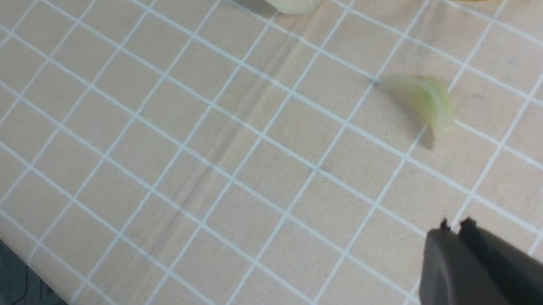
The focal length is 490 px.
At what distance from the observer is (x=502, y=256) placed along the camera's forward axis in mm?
96

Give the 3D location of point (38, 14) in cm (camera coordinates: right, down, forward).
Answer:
(-20.5, -12.1, 42.8)

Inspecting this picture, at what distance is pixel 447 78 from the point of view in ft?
1.158

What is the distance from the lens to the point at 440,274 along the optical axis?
0.094 m

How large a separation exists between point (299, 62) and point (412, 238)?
0.153 metres

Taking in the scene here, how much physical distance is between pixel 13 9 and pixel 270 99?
0.832 feet

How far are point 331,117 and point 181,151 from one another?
0.380 ft

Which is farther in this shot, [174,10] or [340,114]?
[174,10]

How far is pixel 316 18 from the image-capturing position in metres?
0.382

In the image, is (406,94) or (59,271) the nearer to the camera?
(406,94)

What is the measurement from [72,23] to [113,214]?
6.82 inches

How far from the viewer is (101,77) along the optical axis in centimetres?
40.0

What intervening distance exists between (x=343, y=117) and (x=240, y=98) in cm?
8.0

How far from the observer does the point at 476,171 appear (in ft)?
1.094

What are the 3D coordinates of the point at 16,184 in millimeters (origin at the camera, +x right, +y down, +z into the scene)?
(-203, 26, 388)

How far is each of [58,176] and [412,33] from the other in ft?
0.963

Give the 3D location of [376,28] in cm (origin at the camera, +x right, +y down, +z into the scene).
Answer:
(8.0, -9.4, 37.2)

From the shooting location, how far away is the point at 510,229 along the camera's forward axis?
32.1 cm

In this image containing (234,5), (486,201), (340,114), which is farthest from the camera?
(234,5)

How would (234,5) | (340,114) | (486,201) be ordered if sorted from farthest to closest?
(234,5), (340,114), (486,201)

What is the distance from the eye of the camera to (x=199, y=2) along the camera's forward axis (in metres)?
0.403

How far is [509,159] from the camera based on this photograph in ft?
1.089

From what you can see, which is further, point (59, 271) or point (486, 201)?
point (59, 271)
